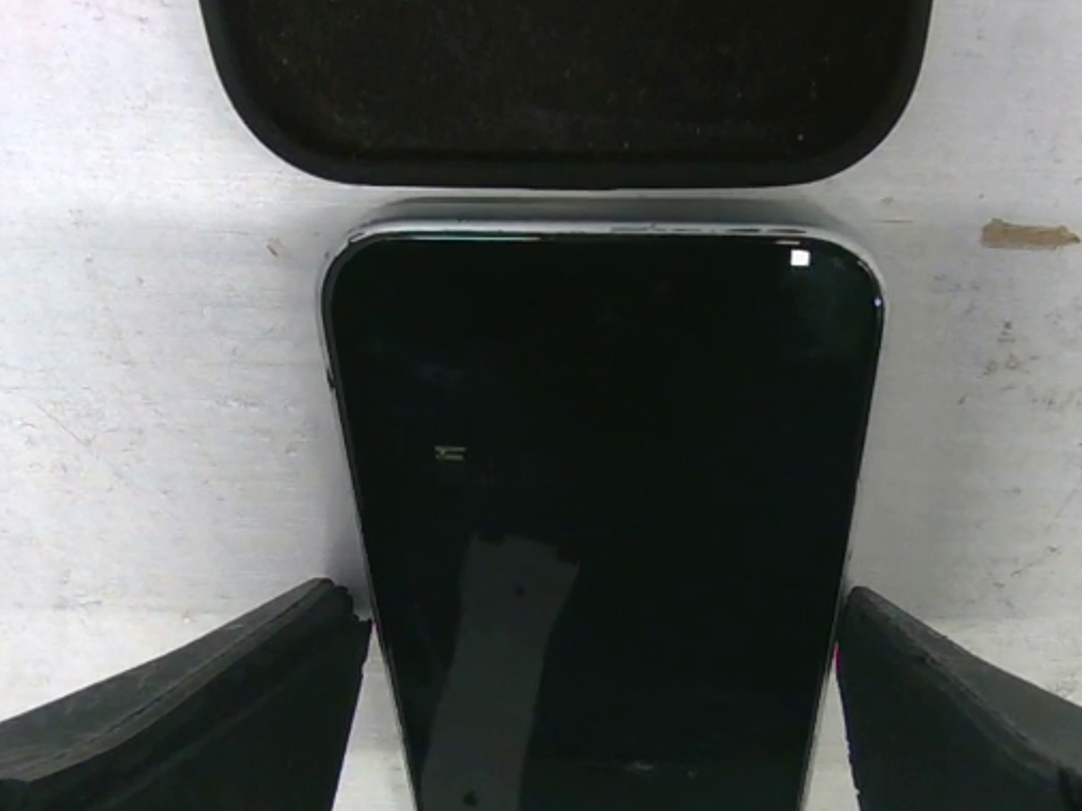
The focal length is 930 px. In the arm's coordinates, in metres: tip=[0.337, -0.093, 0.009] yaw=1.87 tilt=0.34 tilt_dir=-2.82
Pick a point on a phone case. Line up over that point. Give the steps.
Phone case: at (565, 69)
Going straight down, the gripper lands at: (589, 602)
Gap right in the picture ≈ -0.001 m
Gap up in the picture ≈ 0.080 m
Picture right, in the arm's axes = (cos(yaw), sin(yaw)) = (cos(1.87), sin(1.87)) = (-0.295, 0.956)
Picture up, in the arm's axes = (-sin(yaw), cos(yaw)) = (-0.956, -0.295)
Move = gap right × picture right + gap up × picture up = -0.001 × (-0.295, 0.956) + 0.080 × (-0.956, -0.295) = (-0.076, -0.025) m
Goal = tip + move = (0.337, -0.093) + (-0.076, -0.025) = (0.261, -0.118) m
Length of the move = √((-0.076)² + (-0.025)²) = 0.080 m
Lined up to begin with (within 0.02 m)? 0.080 ≥ 0.02, so no
